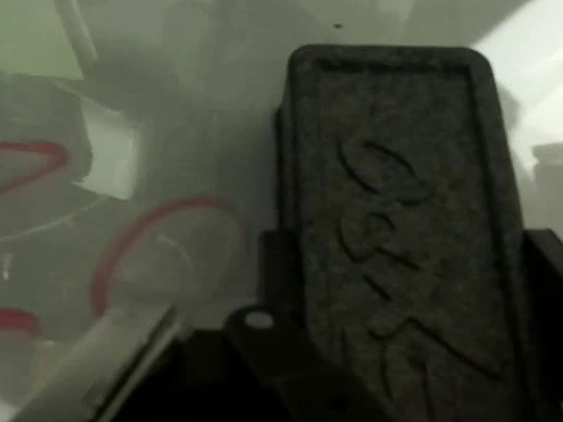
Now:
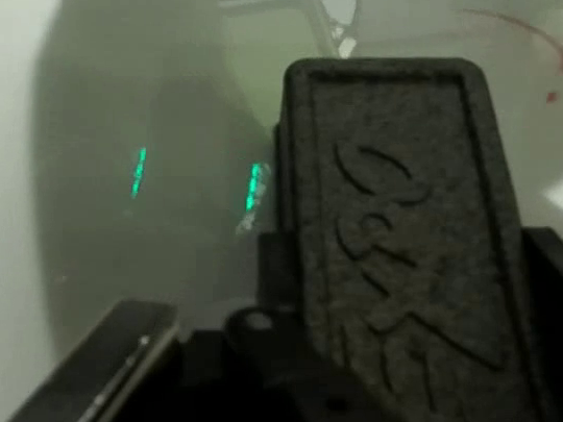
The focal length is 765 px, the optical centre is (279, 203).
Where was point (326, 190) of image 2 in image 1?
moved
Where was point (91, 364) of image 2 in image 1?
on the gripper
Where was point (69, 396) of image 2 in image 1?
on the gripper
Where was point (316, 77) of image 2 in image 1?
moved
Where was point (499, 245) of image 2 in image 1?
on the gripper
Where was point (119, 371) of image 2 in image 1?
on the gripper
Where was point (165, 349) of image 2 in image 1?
on the gripper
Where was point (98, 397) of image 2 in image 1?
on the gripper
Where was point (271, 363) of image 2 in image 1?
on the gripper
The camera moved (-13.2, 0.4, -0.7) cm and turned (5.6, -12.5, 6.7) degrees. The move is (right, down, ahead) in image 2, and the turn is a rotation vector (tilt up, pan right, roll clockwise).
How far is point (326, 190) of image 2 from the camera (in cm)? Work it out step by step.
Match in image 1: it moved, so can't triangulate
Estimated depth ≈ 16.2 cm
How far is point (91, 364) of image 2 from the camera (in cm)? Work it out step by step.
Match in image 1: it moves with the camera, so can't triangulate
Estimated depth ≈ 11.0 cm
